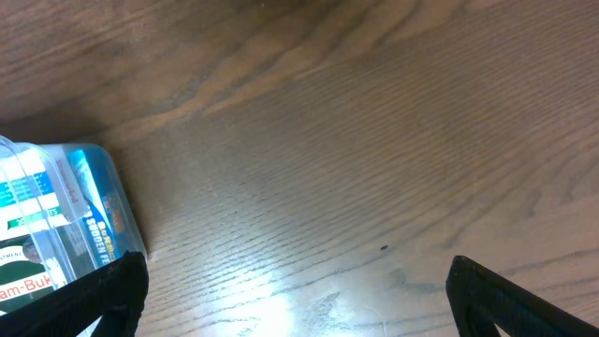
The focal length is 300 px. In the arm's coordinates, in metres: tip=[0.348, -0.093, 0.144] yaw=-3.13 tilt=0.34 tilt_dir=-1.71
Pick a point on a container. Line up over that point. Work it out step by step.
Container: pixel (69, 230)
Spot straight below the gripper: (287, 191)
Error right in the picture ≈ -0.142 m
Error up in the picture ≈ -0.017 m
Picture right, in the arm's axes = (cos(yaw), sin(yaw)) = (cos(-3.13), sin(-3.13)) = (-1.000, -0.012)
Picture up, in the arm's axes = (-sin(yaw), cos(yaw)) = (0.012, -1.000)
Move = error right × picture right + error up × picture up = -0.142 × (-1.000, -0.012) + (-0.017) × (0.012, -1.000) = (0.142, 0.019) m
Goal = tip + move = (0.348, -0.093) + (0.142, 0.019) = (0.490, -0.074) m
Distance to move = √(0.142² + 0.019²) = 0.143 m
Lined up already (within 0.02 m)? 0.143 ≥ 0.02, so no
